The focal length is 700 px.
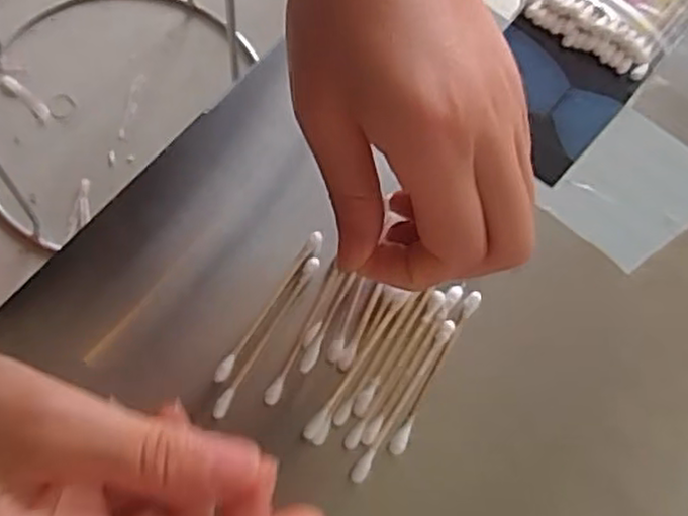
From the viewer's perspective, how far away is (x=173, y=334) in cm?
26.4

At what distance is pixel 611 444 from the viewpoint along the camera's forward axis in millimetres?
274

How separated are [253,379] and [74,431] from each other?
10.0 centimetres

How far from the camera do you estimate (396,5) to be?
220 mm

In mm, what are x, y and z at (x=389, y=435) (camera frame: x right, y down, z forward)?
(16, 67, 262)

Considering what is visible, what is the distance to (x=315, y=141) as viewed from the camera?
241mm

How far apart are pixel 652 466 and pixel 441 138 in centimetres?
15.3

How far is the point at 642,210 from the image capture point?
0.309 meters

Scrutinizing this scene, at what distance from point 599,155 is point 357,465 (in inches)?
6.78

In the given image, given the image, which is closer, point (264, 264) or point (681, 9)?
point (264, 264)

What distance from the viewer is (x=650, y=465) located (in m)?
0.271

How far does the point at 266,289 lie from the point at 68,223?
0.553 meters

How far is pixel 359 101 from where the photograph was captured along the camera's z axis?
22.1 cm

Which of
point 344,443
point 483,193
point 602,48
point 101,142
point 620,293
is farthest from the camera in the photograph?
point 101,142

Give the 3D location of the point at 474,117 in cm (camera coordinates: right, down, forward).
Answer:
(3.9, -4.2, 22.2)

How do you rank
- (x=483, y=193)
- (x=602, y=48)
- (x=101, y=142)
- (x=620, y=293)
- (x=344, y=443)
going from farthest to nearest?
(x=101, y=142) → (x=602, y=48) → (x=620, y=293) → (x=344, y=443) → (x=483, y=193)

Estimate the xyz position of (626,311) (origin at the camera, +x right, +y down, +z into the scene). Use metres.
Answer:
(0.112, 0.022, 0.292)

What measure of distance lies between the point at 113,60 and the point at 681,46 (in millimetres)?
660

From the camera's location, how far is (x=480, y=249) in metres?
0.235

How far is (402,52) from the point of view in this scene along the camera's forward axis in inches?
8.50

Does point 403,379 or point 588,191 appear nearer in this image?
point 403,379

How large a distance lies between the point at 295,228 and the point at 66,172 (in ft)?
1.893

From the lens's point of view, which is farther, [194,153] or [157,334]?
[194,153]
